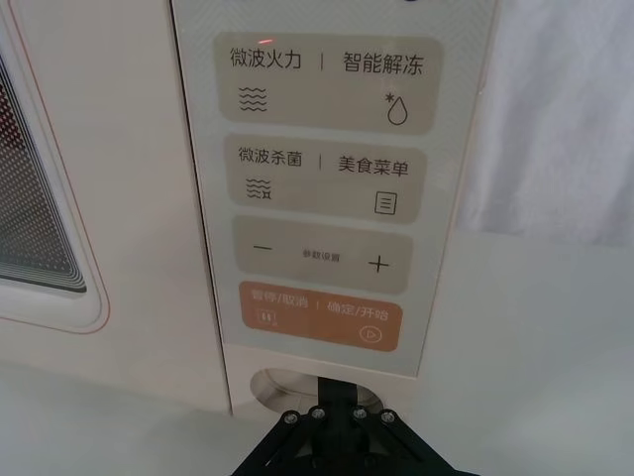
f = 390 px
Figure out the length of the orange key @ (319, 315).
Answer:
5.9 cm
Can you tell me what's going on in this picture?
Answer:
A dark gripper is reaching toward the lower end of a white microwave's control panel, which has Chinese labels on beige and orange touch areas.
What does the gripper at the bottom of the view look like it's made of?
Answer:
It seems to be made of black plastic or metal parts held together with metal screws.
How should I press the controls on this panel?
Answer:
Press gently on the printed symbol you want, using a single fingertip and avoiding anything sharp.
